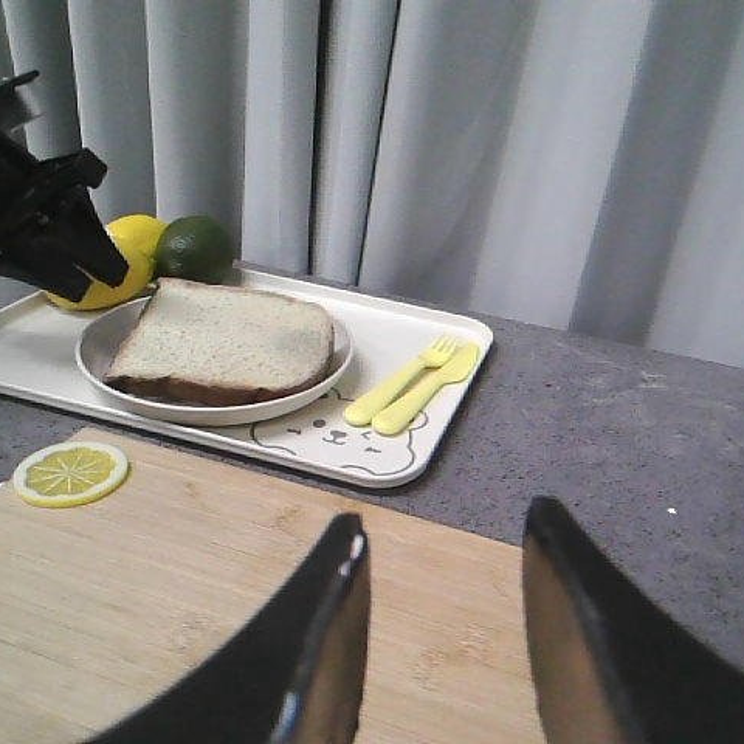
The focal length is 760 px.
(1) Operator check: the bread left or right of TCP? Answer in a sentence.
Solution: Aligning the TCP with the bread requires a shift to the left.
(2) How much further along its pointing direction must the tool tip go to reach the level of the bread? Answer in a sentence.
Solution: The forward distance from the fingertips along the approach axis to the bread is 15.8 inches.
